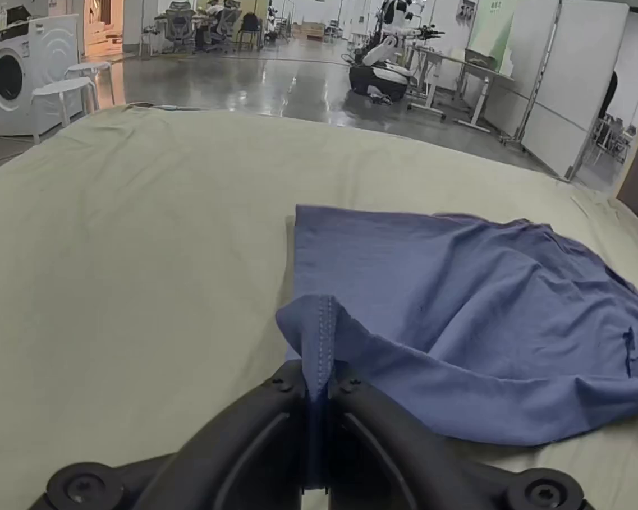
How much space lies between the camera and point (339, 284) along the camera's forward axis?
14.14 inches

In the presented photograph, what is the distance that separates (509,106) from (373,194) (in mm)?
3740

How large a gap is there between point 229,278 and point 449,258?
28.2 centimetres

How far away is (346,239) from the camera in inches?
16.61

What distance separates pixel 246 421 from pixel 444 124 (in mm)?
3657

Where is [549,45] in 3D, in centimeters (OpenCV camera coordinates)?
(241.5, -210.4, 223.1)

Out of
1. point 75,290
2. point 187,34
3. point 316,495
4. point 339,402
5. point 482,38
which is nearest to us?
point 339,402

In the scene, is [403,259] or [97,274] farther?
[403,259]

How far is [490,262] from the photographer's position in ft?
1.315

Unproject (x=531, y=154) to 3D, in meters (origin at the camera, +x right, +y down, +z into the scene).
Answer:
(2.310, -1.041, 2.836)

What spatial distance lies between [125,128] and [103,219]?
0.415 metres

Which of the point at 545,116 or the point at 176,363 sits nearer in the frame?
the point at 176,363

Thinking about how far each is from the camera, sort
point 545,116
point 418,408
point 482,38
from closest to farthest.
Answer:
point 418,408, point 545,116, point 482,38

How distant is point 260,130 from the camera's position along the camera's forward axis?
73.8 cm

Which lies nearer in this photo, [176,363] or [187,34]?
[176,363]

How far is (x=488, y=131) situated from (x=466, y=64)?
0.838m

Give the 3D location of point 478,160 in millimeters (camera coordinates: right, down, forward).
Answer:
(494, -282, 872)

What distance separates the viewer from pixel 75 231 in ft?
1.180

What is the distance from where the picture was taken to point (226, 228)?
418 mm

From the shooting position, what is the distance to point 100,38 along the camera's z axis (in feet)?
15.541

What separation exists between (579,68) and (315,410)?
3.431 meters

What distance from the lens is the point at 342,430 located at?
0.274 feet

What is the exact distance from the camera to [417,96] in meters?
3.795
